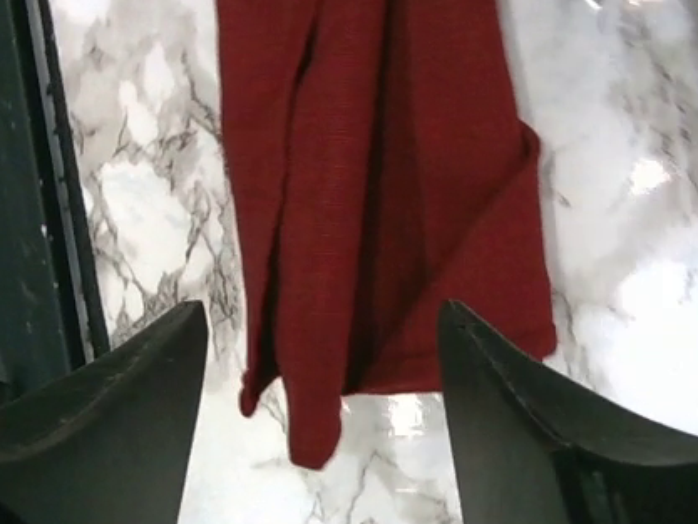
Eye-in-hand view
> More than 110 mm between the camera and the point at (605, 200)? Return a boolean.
True
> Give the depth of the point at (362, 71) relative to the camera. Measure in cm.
19.8 cm.
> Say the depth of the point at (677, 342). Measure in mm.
224 mm.
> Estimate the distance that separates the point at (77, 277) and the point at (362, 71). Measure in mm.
174 mm.
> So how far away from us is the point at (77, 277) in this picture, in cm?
29.8 cm.
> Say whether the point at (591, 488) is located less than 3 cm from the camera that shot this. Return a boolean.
False
